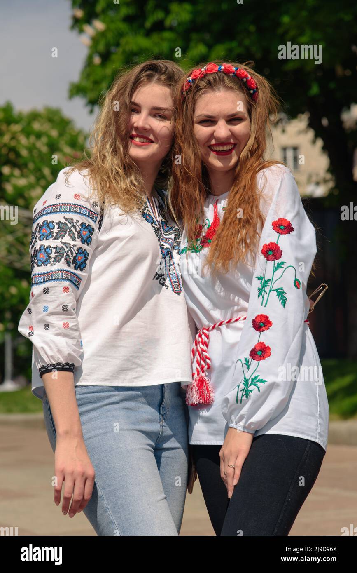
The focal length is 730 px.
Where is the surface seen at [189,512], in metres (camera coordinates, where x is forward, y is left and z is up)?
(6.15, -0.09, -1.90)

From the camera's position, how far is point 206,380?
2436 millimetres

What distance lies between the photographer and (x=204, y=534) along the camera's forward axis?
17.5 ft

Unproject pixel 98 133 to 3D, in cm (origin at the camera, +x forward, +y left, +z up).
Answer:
(266, 29, 55)

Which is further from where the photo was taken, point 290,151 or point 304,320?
point 290,151

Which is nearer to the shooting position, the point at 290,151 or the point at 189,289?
the point at 189,289

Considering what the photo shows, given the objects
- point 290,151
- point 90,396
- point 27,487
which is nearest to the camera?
point 90,396

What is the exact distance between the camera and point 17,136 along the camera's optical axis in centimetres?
1670

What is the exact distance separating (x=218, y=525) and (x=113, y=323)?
0.76m

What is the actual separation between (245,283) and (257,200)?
28 cm

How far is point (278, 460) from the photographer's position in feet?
7.19

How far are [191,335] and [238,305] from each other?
211 millimetres

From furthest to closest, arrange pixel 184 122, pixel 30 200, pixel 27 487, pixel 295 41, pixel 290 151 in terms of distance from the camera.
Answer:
pixel 290 151, pixel 30 200, pixel 295 41, pixel 27 487, pixel 184 122

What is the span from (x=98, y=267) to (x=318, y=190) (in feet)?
88.7

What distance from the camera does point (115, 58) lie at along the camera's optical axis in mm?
12844

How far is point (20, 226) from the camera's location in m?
17.1

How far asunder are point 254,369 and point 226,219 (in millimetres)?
543

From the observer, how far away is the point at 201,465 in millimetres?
2492

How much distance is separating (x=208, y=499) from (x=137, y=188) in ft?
3.60

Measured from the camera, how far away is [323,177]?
45.3 feet

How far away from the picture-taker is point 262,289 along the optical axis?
7.52 feet

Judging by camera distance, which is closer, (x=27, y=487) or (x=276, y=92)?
(x=276, y=92)

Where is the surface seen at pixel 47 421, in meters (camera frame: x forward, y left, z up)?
(2.30, 0.41, -0.42)
